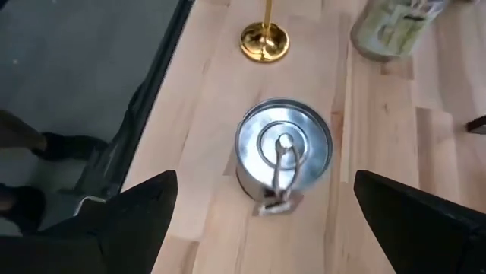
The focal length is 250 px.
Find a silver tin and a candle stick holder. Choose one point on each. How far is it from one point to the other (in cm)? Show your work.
Silver tin: pixel (281, 117), depth ≈ 19.7 cm
Candle stick holder: pixel (263, 39), depth ≈ 32.4 cm
Offset in the image plane ≈ 11.4 cm
Depth offset = 32.4 − 19.7 = 12.7 cm
Straight-line distance = √(offset in the image plane² + depth offset²) = √(11.4² + 12.7²) = 17.1 cm
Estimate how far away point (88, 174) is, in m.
0.23
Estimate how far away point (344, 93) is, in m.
0.31
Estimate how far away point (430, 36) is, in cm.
34.5
